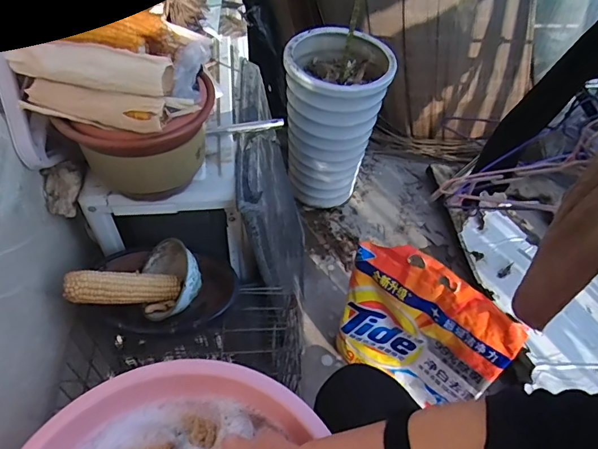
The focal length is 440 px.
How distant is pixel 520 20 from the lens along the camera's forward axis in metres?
1.27

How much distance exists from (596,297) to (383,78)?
81.8 cm

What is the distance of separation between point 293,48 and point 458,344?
0.78 meters

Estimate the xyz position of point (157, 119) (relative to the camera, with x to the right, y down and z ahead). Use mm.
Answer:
(-158, -117, 492)

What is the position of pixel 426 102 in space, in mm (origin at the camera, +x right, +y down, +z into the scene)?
(409, -391, 1416)

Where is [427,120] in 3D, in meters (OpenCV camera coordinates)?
(0.424, -0.344, 1.463)

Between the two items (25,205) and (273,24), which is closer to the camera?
(25,205)

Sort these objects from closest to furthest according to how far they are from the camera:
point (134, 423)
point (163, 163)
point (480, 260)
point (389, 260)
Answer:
1. point (134, 423)
2. point (163, 163)
3. point (389, 260)
4. point (480, 260)

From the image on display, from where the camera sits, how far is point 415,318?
864 millimetres

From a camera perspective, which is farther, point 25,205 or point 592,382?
point 592,382

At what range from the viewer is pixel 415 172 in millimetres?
1507

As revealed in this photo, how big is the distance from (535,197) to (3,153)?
143.5 centimetres

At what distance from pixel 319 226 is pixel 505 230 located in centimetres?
55.4

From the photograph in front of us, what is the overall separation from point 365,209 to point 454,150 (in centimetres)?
41.0

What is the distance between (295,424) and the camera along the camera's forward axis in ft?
1.56

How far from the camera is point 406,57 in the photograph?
1.32 metres

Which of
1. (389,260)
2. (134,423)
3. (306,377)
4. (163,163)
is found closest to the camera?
(134,423)

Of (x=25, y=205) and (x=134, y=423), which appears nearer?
(x=134, y=423)

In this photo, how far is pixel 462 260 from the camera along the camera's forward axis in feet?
4.16

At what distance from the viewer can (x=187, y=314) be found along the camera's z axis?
2.210ft

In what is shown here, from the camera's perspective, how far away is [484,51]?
1.30m

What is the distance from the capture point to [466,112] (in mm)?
1424

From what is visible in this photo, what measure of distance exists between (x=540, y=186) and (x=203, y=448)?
1312 millimetres
